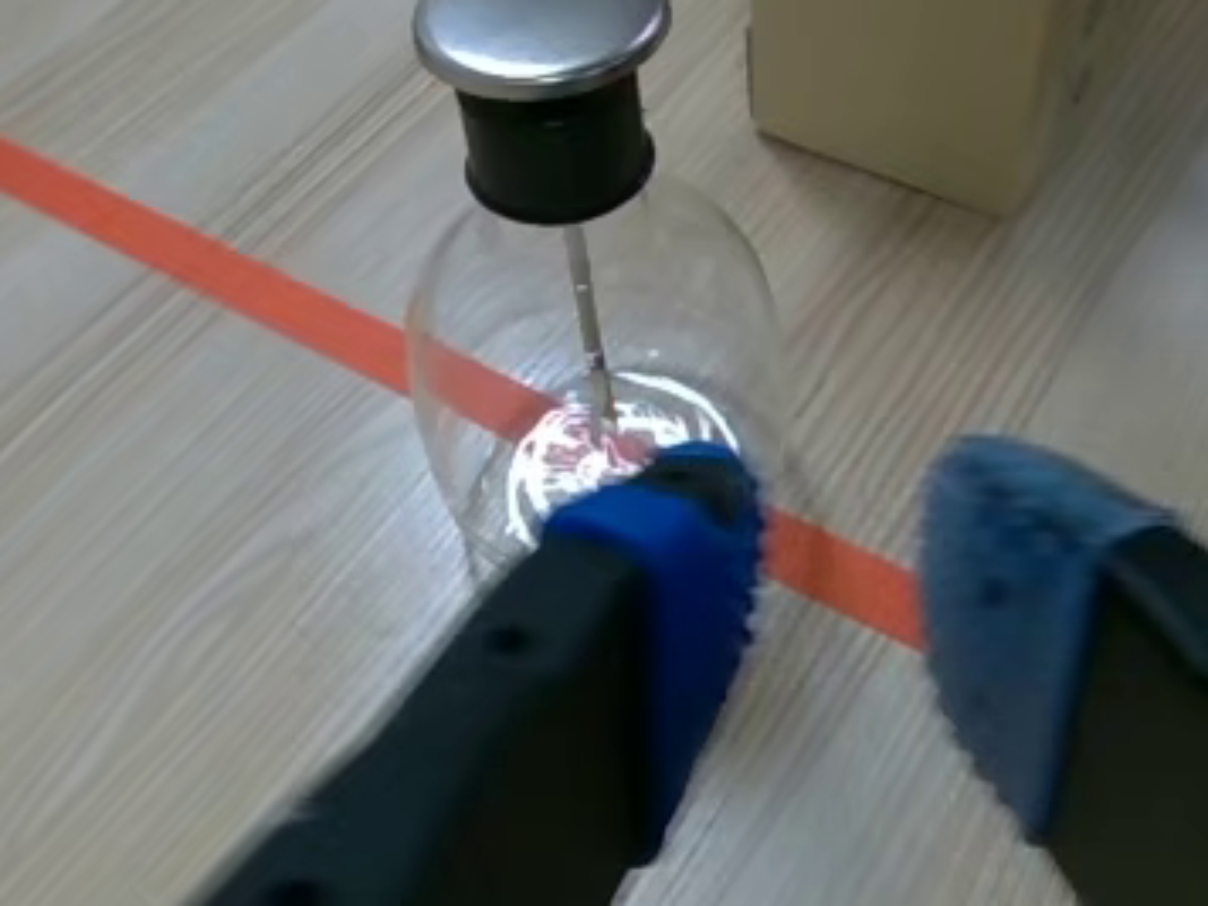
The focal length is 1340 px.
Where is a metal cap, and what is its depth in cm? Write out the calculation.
Position in the image: (534, 18)
Opposite edges: (414, 36), (667, 4)
Size in the image = √((667 - 414)² + (36 - 4)²) = 255 px
Physical size ≈ 4.8 cm
Depth = focal length · physical size / size in the image = 1340 · 4.8 / 255 = 25.2 cm
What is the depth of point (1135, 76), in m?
0.469
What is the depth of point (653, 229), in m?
0.295
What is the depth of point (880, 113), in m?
0.423
